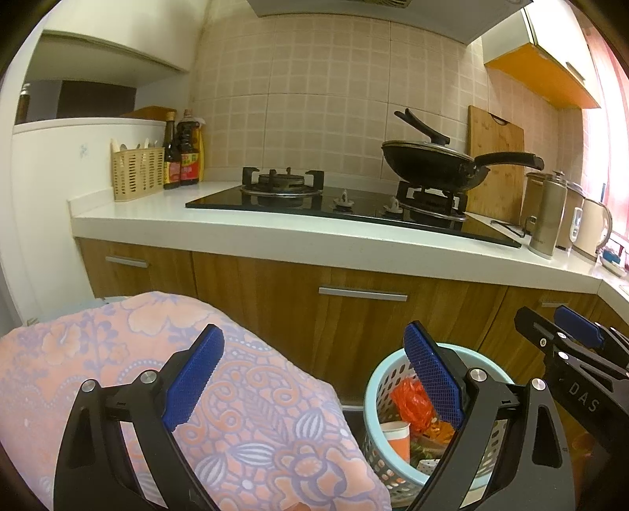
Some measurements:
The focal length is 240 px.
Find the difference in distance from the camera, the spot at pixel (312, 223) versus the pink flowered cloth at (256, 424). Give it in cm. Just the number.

19.9

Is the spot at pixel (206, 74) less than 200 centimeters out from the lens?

Yes.

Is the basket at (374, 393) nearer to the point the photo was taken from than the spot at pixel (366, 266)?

Yes.

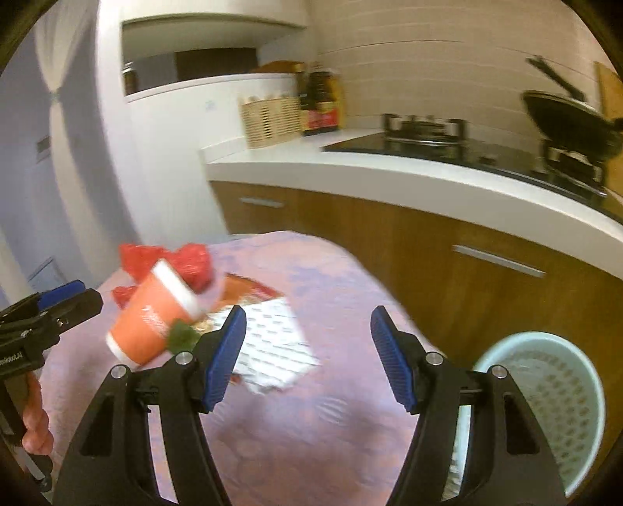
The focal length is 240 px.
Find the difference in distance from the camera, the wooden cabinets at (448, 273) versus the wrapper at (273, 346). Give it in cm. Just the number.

12.5

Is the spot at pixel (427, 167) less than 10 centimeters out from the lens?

No.

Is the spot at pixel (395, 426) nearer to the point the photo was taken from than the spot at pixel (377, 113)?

Yes.

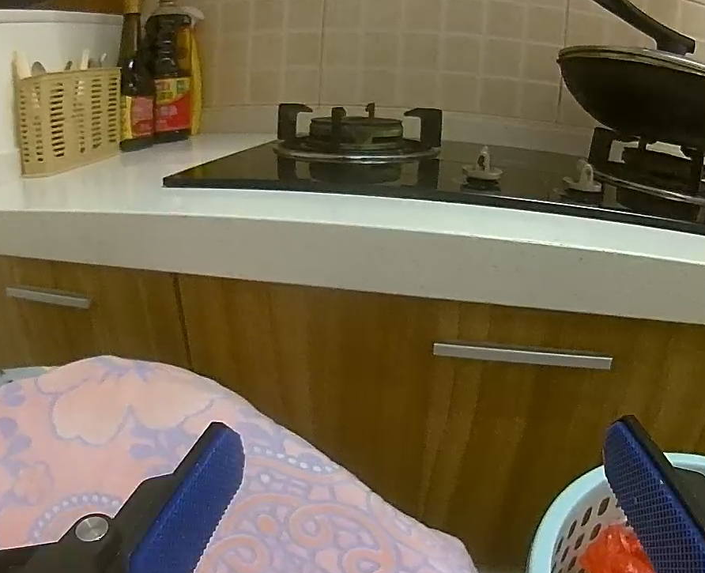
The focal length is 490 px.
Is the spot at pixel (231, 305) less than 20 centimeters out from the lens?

No.

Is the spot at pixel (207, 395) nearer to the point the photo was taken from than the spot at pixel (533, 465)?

Yes.

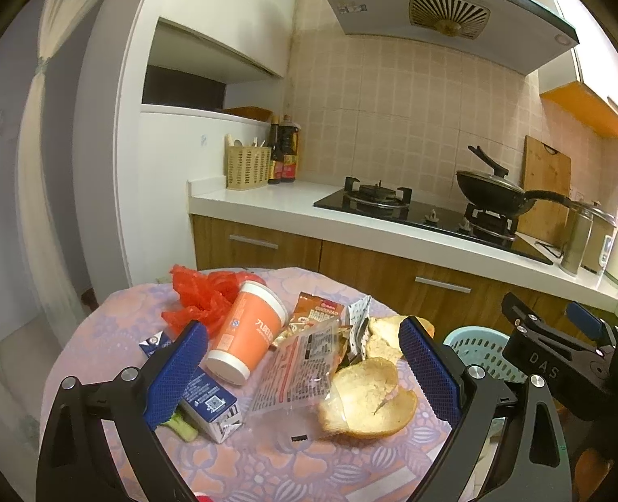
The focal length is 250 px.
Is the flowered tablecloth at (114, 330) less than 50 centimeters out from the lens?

Yes.

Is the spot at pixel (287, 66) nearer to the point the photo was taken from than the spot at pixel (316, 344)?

No.

